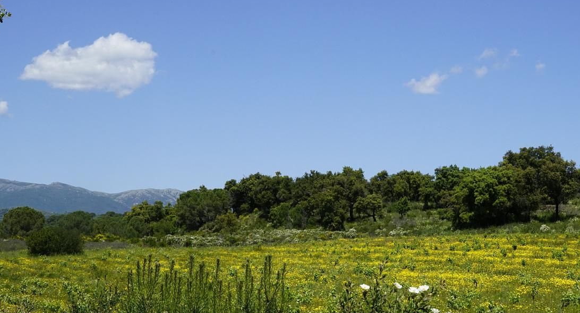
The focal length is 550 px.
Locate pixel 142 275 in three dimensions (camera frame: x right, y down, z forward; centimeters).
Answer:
(-157, 129, 603)

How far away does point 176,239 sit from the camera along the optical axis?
198 ft

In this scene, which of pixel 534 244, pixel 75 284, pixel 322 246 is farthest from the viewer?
pixel 322 246

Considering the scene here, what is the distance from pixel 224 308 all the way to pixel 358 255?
30.0m

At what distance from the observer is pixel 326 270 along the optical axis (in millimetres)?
27028

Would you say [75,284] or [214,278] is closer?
[214,278]

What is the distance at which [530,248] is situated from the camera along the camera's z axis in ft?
112

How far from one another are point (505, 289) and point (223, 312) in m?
16.6

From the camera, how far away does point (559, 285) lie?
1993 centimetres

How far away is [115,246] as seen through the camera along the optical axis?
52.3 metres

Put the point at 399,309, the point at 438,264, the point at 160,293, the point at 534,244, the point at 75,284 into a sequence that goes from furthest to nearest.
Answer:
1. the point at 534,244
2. the point at 438,264
3. the point at 75,284
4. the point at 160,293
5. the point at 399,309

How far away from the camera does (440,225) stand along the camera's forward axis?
6565cm

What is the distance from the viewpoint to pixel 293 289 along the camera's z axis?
20.0 metres

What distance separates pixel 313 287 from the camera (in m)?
21.3

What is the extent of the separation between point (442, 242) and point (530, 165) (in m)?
34.6

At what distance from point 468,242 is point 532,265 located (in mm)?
14271

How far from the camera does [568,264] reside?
85.5 ft

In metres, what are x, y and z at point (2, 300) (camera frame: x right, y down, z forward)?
(-9.45, 4.80, 18.86)

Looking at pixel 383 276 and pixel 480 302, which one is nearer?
pixel 383 276

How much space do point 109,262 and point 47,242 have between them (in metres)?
7.60

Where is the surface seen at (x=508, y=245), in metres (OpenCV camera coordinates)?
(15.31, 6.26, 36.90)

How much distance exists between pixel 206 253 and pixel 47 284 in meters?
16.1

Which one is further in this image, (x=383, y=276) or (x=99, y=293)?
(x=99, y=293)
